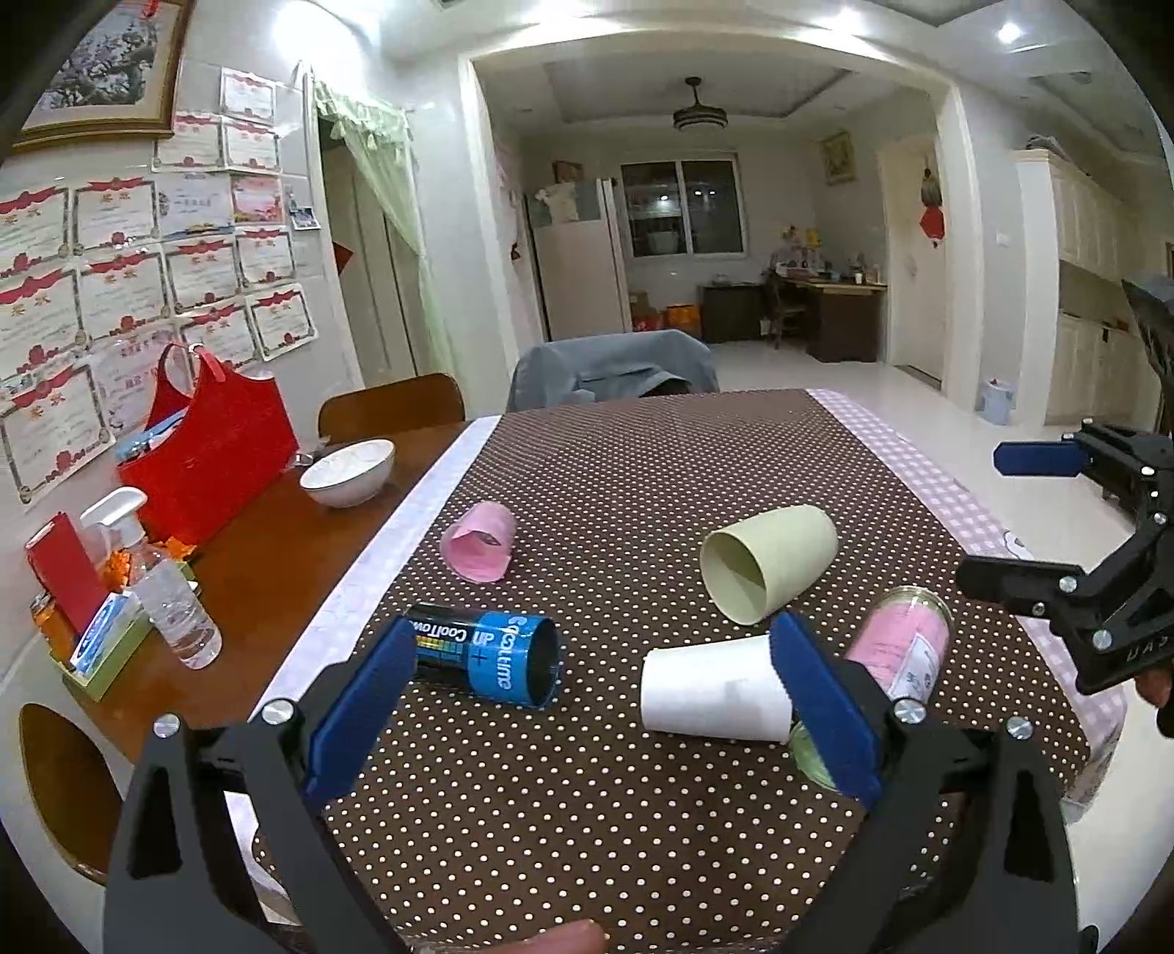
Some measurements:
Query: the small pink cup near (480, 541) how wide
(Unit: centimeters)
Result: 6.9 cm
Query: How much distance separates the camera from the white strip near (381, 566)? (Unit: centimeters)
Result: 48.1 cm
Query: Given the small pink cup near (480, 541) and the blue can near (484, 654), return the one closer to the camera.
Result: the blue can
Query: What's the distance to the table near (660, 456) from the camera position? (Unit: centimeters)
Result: 62.6 cm
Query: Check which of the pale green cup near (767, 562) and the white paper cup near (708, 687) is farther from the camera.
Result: the pale green cup
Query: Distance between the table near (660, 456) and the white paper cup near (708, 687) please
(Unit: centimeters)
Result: 42.6 cm
